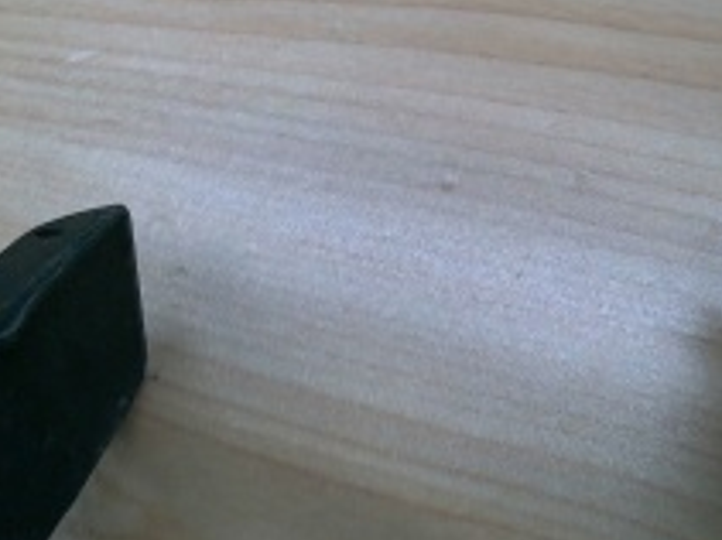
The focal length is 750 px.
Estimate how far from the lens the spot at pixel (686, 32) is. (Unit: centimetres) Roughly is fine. Depth: 12 centimetres.
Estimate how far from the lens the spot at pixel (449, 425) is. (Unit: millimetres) 98 millimetres.
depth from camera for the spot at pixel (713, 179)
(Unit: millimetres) Approximately 110 millimetres.
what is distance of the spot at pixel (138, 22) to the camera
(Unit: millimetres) Roughly 126 millimetres.
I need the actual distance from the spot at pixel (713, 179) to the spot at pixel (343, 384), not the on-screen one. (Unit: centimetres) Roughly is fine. Close to 6 centimetres.
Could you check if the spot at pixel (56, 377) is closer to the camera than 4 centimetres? nope
